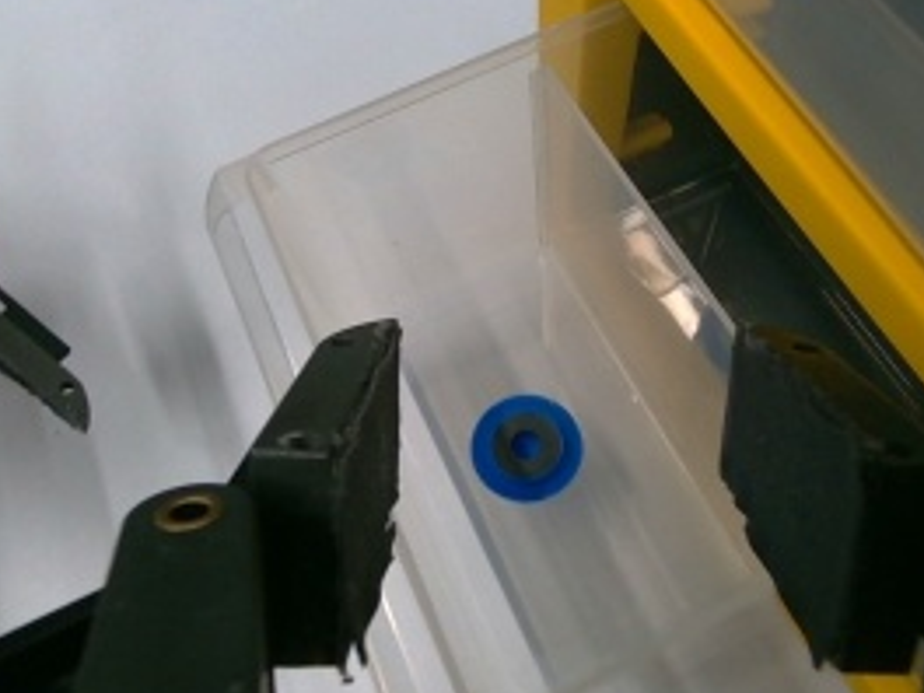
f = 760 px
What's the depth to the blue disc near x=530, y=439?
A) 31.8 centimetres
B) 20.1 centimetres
B)
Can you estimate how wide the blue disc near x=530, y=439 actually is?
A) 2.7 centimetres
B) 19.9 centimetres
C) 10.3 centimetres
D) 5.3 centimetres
A)
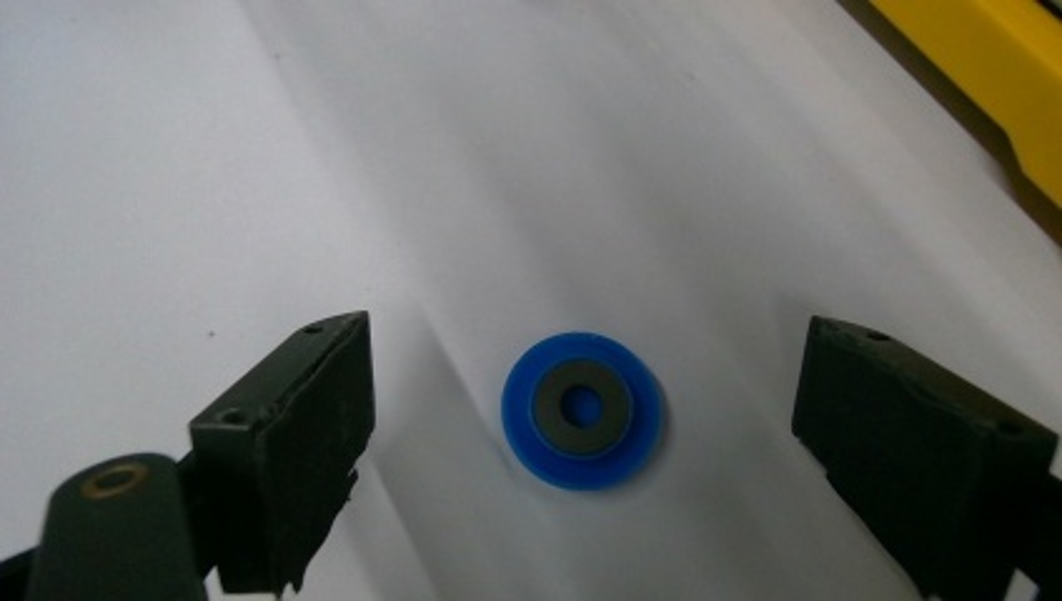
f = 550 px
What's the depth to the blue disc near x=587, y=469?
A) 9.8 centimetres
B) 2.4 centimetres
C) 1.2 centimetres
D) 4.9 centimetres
A)
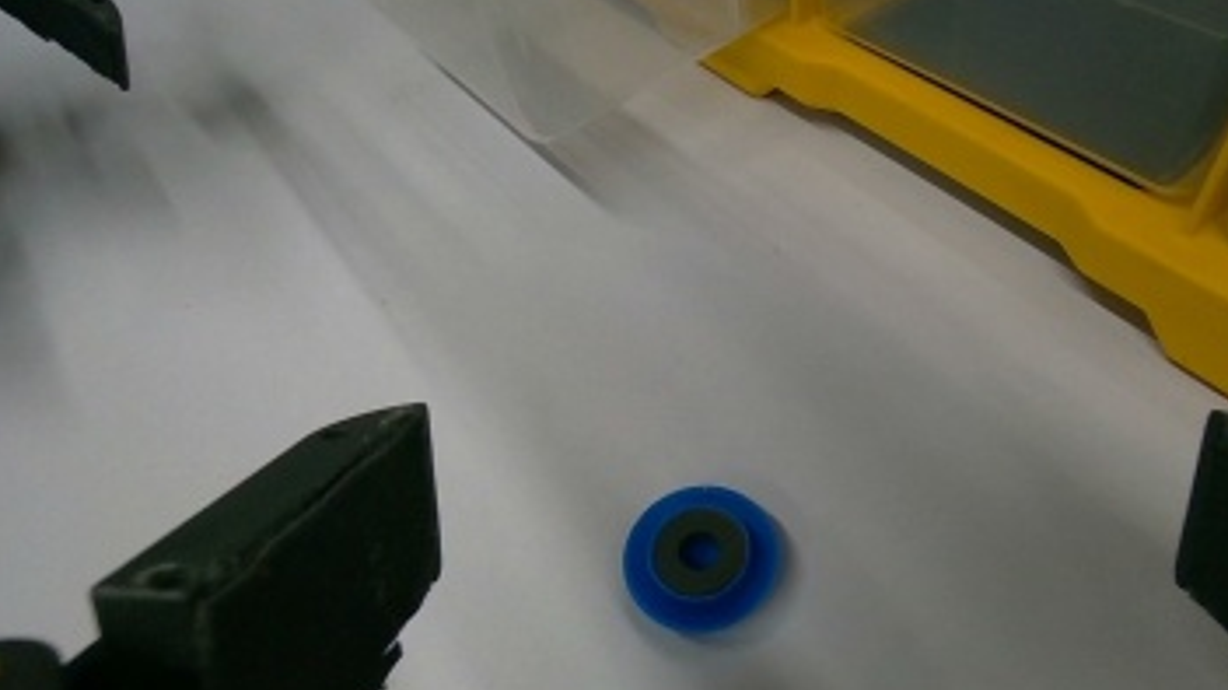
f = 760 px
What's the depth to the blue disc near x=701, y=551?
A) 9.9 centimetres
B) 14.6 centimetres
B)
